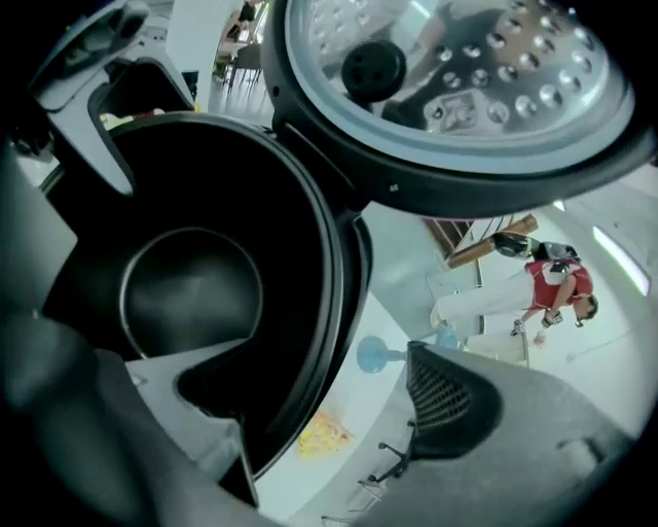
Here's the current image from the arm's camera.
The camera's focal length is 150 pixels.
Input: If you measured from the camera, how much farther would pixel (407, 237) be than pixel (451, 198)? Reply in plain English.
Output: About 5.0 feet.
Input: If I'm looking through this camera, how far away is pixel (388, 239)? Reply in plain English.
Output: Pixel (388, 239) sits about 4.7 feet away.
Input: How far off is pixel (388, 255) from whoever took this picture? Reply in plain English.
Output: Around 4.4 feet.
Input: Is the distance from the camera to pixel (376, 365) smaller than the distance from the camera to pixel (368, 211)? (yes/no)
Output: yes
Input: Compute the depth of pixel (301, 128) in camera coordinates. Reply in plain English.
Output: About 0.3 feet.
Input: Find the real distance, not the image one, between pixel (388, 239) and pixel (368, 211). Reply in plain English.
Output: ~1.1 feet
